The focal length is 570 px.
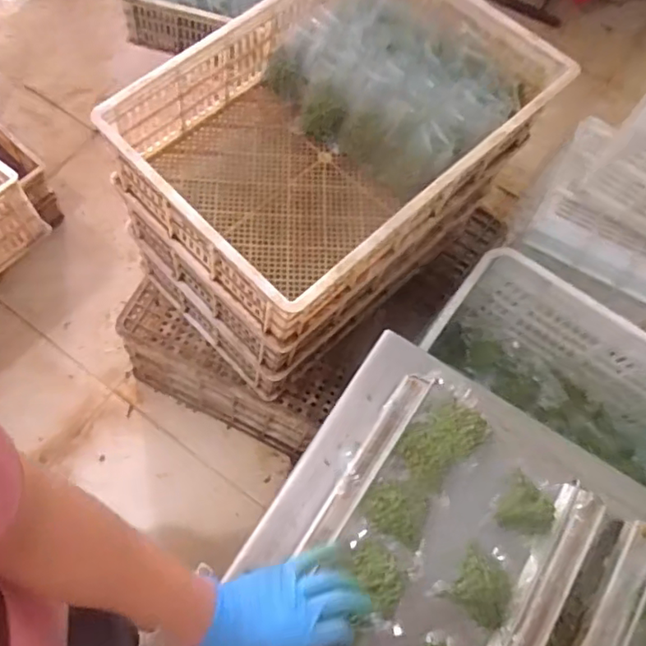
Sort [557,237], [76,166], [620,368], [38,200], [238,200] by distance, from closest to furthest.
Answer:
[238,200] → [620,368] → [557,237] → [38,200] → [76,166]

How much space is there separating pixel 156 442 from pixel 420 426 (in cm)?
97.2

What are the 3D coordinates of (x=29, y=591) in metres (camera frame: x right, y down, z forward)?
(-0.231, 0.212, 0.419)

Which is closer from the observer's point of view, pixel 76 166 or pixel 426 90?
pixel 426 90

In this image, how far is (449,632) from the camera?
614 mm

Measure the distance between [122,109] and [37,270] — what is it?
3.260 feet

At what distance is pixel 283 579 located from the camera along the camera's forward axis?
565 mm

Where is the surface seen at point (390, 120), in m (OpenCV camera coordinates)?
(0.107, -0.346, 1.019)

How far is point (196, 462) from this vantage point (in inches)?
57.94

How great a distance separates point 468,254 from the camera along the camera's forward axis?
1.417 metres

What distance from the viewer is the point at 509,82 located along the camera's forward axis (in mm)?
1094

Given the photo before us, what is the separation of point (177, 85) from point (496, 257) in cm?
63.9

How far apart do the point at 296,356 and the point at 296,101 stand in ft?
1.558

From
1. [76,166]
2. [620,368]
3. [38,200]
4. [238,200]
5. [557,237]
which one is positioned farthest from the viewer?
[76,166]

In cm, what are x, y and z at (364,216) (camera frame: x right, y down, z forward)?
(6.5, -18.8, 104.4)

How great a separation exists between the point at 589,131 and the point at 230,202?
79.7cm

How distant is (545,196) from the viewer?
1.336 meters

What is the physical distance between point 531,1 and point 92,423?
2.238 metres

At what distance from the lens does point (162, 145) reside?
1.056 m

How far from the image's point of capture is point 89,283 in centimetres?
166.8

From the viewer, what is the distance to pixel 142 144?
1010 millimetres

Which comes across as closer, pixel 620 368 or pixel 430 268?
pixel 620 368

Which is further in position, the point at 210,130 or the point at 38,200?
the point at 38,200
